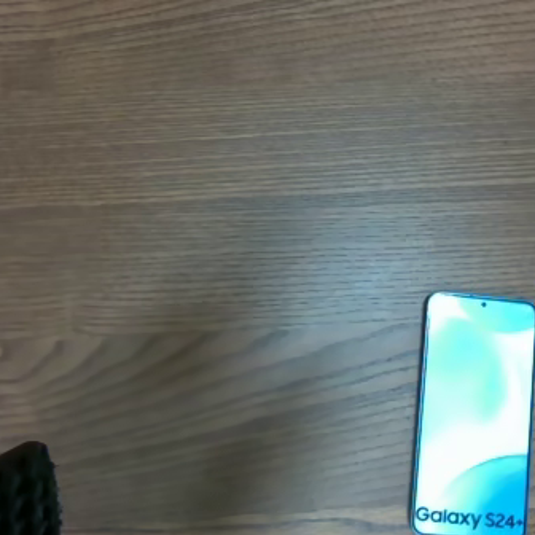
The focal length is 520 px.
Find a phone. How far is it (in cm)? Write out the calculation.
Pixel: (475, 400)
Endpoints: (418, 414), (531, 421)
Span in the image = √((531 - 418)² + (421 - 414)²) = 113 px
True span ≈ 7.5 cm
Depth = focal length × true span / span in the image = 520 × 7.5 / 113 = 34.5 cm
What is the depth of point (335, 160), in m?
0.36
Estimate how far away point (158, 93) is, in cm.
36.2
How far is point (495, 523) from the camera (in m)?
0.33
